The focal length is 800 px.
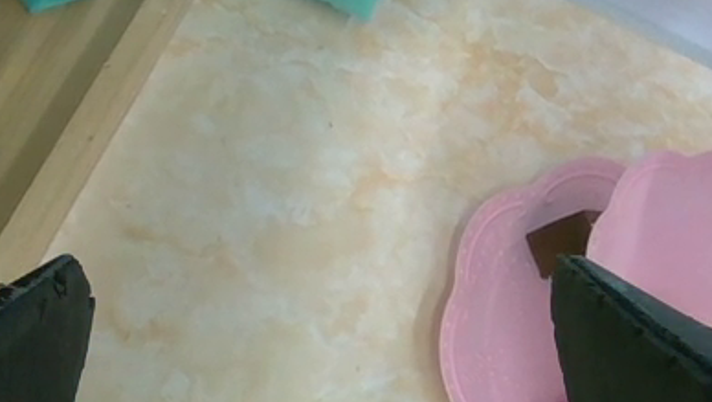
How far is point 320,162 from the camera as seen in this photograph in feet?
1.711

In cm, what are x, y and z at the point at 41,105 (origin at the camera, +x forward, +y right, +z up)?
(47.4, -19.3, 5.9)

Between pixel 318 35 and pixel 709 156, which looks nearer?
pixel 709 156

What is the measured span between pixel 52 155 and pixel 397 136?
228mm

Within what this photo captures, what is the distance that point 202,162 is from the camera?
0.499 meters

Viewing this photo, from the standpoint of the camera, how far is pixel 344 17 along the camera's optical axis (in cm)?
56.4

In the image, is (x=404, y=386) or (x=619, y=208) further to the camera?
(x=404, y=386)

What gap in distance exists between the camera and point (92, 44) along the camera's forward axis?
0.496 metres

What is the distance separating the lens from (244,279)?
0.482m

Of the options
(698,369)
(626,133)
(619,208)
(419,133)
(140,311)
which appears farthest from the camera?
(626,133)

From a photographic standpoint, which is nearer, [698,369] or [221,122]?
[698,369]

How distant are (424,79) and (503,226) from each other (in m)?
0.119

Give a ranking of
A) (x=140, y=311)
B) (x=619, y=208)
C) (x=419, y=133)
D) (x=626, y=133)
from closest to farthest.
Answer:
(x=619, y=208) < (x=140, y=311) < (x=419, y=133) < (x=626, y=133)

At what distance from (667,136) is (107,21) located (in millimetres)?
416

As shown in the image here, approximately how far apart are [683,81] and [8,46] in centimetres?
49.8

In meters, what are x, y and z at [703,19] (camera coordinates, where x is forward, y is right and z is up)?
(0.646, 0.280, 0.147)

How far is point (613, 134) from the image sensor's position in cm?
59.5

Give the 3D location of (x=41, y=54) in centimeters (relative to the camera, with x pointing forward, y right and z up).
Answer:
(48.4, -19.7, 9.2)

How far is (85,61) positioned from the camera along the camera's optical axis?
491 mm

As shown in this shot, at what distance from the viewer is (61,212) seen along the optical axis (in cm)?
45.5

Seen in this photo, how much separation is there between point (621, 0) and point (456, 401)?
0.358 m

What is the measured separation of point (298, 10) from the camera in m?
0.555

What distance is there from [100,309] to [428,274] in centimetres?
20.5
